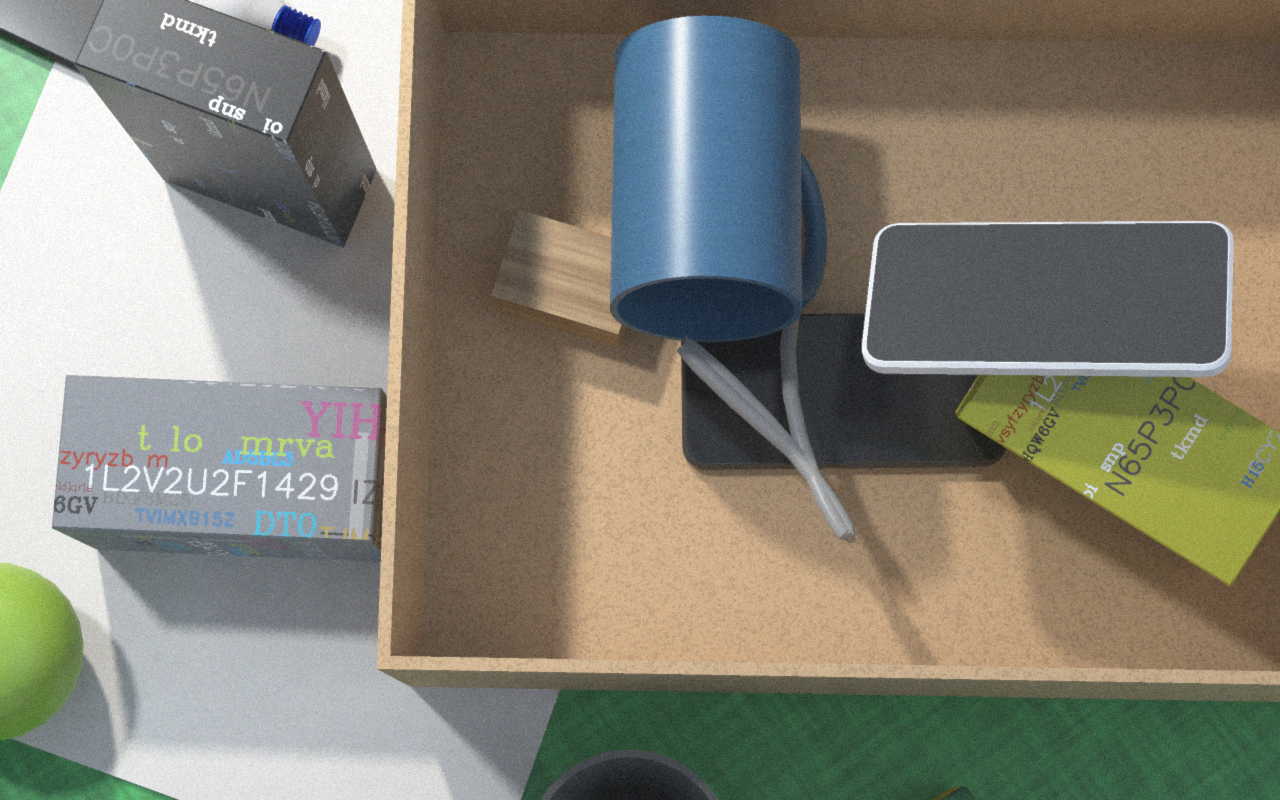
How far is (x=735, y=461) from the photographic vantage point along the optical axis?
969 mm

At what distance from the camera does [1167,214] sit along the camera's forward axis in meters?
0.997

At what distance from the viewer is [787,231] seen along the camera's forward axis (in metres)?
0.905

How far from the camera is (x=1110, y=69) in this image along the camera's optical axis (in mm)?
1009

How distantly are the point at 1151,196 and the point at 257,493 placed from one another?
1.361 ft

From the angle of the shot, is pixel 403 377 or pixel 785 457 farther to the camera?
pixel 785 457

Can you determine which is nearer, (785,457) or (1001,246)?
(1001,246)

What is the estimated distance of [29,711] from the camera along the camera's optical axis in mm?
913

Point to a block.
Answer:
(558, 278)

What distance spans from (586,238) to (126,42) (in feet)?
0.715

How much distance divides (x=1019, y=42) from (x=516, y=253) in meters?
0.250

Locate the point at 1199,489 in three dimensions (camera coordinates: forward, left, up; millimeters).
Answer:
(886, -222, -35)

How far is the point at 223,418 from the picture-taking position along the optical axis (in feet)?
2.980

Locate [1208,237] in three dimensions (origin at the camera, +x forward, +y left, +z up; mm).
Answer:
(876, -223, 64)

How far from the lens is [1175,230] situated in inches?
34.70

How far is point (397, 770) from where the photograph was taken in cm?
95.7

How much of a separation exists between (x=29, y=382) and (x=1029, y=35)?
47.2 cm

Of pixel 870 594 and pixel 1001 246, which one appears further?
pixel 870 594
